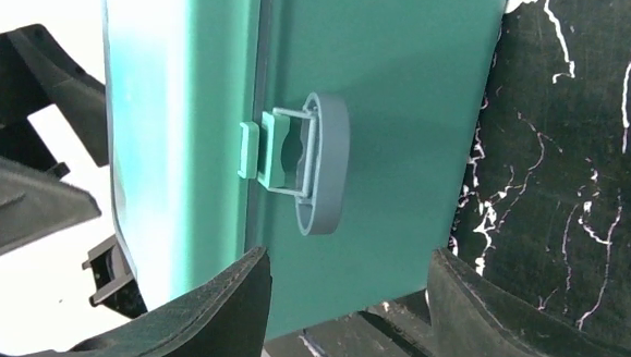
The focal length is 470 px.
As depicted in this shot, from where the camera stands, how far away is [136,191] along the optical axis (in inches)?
9.25

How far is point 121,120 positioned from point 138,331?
0.190m

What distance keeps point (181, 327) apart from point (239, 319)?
2.6 centimetres

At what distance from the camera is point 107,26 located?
0.863ft

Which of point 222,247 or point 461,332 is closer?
point 461,332

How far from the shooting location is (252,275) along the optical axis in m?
0.122

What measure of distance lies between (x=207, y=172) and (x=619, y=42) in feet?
0.548

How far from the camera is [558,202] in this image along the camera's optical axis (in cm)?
20.5

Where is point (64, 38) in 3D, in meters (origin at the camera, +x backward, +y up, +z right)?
(-0.685, 0.193, -0.344)

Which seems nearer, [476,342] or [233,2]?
[476,342]

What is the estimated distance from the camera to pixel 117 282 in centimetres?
45.3

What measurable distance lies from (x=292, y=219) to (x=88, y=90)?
0.194m

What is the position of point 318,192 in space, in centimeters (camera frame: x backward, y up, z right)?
(-16.2, -0.5, 0.1)

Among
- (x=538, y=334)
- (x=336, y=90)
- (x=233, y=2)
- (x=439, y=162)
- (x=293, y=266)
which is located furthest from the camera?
(x=439, y=162)

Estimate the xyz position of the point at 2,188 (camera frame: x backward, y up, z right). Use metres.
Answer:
(-0.239, -0.005, -0.151)

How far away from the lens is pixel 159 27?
0.173m

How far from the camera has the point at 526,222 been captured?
220 mm

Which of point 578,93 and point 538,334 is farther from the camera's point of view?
point 578,93

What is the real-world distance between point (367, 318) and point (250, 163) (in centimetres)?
21.5

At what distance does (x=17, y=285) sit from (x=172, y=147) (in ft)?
2.188

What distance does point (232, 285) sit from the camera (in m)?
0.108

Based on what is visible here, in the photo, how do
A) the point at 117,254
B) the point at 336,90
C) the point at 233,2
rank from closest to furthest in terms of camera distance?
1. the point at 233,2
2. the point at 336,90
3. the point at 117,254

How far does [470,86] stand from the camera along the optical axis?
8.75 inches
